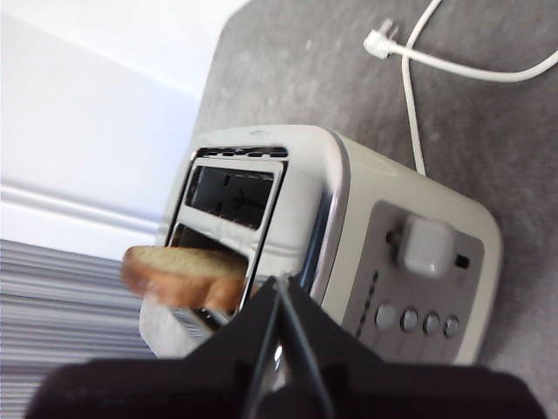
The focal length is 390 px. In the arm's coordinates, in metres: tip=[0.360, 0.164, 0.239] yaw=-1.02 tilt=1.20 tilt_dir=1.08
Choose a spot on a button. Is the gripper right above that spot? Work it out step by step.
Button: pixel (409, 319)
Spot straight below the gripper: (557, 367)
Offset right in the picture ≈ -0.033 m
Offset up in the picture ≈ 0.018 m
Picture right, in the arm's axes = (cos(yaw), sin(yaw)) = (cos(-1.02), sin(-1.02)) = (0.523, -0.852)
Picture up, in the arm's axes = (-sin(yaw), cos(yaw)) = (0.852, 0.523)
Move = offset right × picture right + offset up × picture up = -0.033 × (0.523, -0.852) + 0.018 × (0.852, 0.523) = (-0.002, 0.038) m
Goal = tip + move = (0.360, 0.164) + (-0.002, 0.038) = (0.358, 0.202) m
Length of the move = √((-0.002)² + 0.038²) = 0.038 m
Lined up (within 0.02 m)? 0.038 ≥ 0.02, so no
